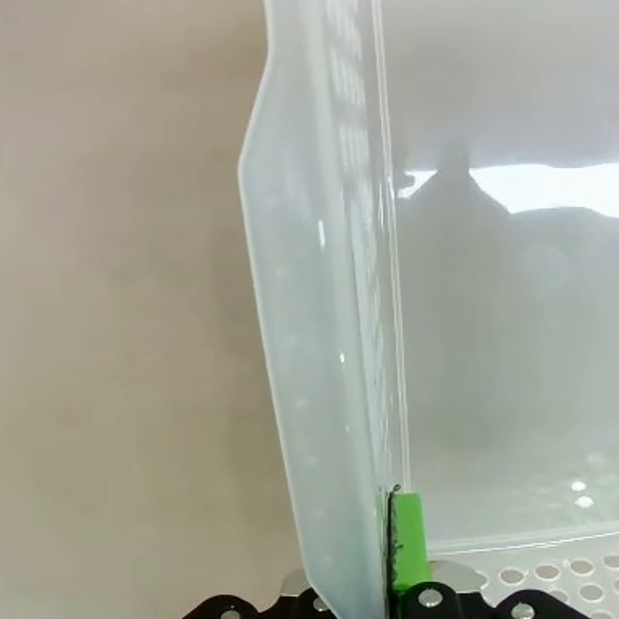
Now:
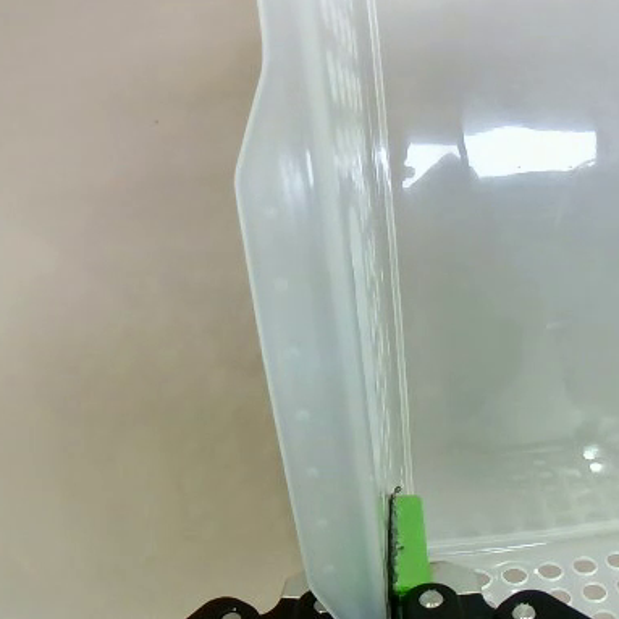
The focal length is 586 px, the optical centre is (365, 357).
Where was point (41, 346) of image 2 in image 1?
[432, 359]
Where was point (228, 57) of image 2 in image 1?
out of view
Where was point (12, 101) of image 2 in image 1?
[476, 69]
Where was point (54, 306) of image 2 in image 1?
[470, 316]
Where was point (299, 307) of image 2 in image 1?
moved
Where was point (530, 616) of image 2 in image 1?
on the gripper
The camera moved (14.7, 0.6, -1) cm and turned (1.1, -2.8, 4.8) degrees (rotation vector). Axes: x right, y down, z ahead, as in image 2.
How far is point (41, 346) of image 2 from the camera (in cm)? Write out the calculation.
Same point in image 1: (432, 359)
Lens distortion: too large to triangulate
Depth by eye ≈ 19.0 cm
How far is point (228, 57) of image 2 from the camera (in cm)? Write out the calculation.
Same point in image 1: out of view, so can't triangulate
Depth by eye ≈ 14.8 cm
